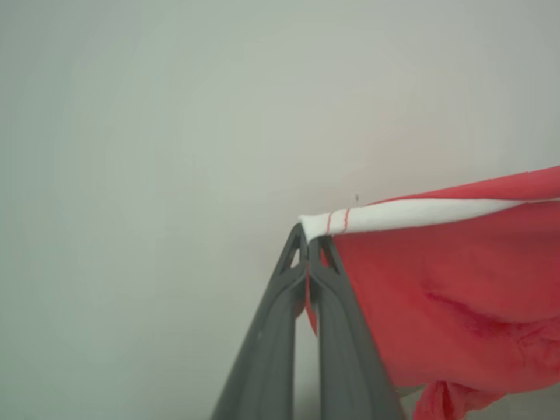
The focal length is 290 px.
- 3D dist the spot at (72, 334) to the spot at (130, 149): 8 inches.
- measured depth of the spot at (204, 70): 9 inches.
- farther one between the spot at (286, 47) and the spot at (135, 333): The spot at (135, 333).
